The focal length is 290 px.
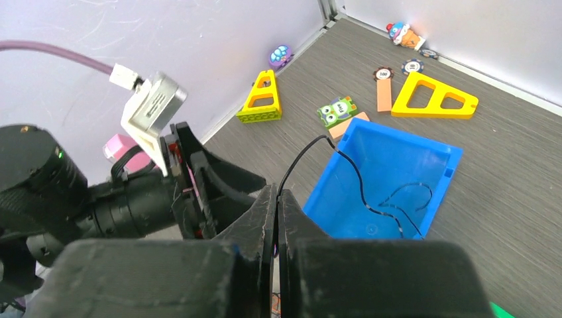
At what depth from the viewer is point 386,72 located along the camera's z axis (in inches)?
22.46

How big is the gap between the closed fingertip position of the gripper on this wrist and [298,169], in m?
0.406

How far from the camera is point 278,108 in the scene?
2.013 ft

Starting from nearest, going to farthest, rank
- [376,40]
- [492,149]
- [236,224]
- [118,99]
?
[236,224] → [492,149] → [118,99] → [376,40]

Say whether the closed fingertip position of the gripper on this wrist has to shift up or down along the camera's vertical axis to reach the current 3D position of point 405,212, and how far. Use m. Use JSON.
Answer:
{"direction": "down", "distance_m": 0.066}

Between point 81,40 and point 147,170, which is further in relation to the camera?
point 81,40

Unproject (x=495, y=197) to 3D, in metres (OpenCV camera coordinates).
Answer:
(0.312, 0.055, 0.416)

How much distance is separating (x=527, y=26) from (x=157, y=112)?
0.500 m

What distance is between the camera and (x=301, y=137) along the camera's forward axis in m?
0.584

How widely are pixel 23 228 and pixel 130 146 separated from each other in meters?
0.311

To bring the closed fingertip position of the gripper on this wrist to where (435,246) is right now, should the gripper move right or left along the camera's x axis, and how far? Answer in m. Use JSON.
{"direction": "right", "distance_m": 0.022}

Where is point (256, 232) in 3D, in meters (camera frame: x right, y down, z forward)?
(-0.008, 0.022, 0.086)

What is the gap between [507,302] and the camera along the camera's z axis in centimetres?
36.3

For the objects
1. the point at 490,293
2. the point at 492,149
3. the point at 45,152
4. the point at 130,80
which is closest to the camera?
the point at 45,152

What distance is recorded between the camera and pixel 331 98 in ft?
1.963

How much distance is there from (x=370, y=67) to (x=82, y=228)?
56.1 cm

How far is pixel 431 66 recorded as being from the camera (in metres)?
0.547

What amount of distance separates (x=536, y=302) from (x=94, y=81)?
751 millimetres

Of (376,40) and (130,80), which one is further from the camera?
(376,40)

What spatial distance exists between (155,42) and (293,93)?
0.294 meters

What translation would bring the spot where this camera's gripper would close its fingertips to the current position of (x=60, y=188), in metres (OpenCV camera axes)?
(-0.142, 0.002, 0.035)

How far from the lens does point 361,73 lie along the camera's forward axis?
0.597 metres

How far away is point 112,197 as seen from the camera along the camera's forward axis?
226 millimetres

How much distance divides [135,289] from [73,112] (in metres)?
0.631

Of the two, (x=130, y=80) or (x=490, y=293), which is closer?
(x=130, y=80)

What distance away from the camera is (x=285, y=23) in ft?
2.262

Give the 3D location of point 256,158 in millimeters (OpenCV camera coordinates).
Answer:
(-54, -4, 601)
